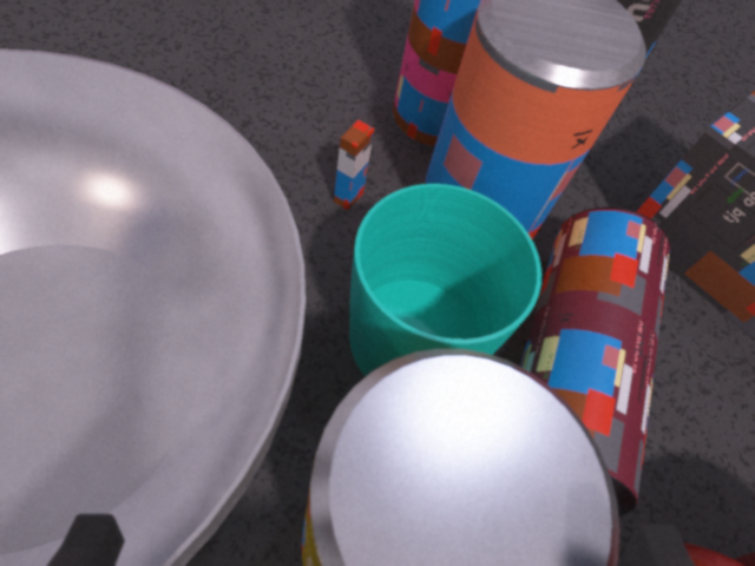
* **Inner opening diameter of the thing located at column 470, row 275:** 6.7 centimetres
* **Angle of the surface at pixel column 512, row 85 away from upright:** 0 degrees
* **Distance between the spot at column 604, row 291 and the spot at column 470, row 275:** 5.9 centimetres
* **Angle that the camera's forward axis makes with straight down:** 32 degrees
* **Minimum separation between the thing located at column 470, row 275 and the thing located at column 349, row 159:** 4.7 centimetres
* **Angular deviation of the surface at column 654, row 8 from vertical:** 0 degrees
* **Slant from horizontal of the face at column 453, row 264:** 85 degrees
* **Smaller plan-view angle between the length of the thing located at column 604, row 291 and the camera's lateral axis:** 68 degrees
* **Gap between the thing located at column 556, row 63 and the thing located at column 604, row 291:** 0.8 centimetres
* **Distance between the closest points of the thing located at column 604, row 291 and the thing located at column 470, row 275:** 1.4 centimetres
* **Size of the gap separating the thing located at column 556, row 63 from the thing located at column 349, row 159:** 3.1 centimetres
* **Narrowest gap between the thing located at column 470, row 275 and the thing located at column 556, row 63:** 1.8 centimetres
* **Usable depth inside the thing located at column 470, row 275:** 6.6 centimetres
